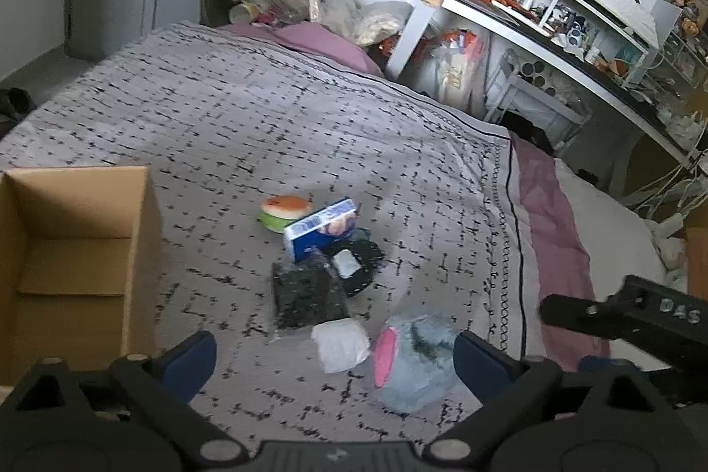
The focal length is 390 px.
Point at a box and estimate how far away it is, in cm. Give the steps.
Position in the image: (329, 224)
Edges: (285, 247), (356, 211)
Size in pixels = √((356 − 285)² + (247 − 211)²) = 80 px
True size ≈ 7.5 cm
Distance = focal length × true size ÷ size in pixels = 390 × 7.5 ÷ 80 = 36.6 cm
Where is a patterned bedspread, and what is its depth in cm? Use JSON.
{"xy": [233, 122], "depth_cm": 53.4}
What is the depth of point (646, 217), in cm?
83.3
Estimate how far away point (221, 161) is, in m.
0.462
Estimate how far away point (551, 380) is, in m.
0.079
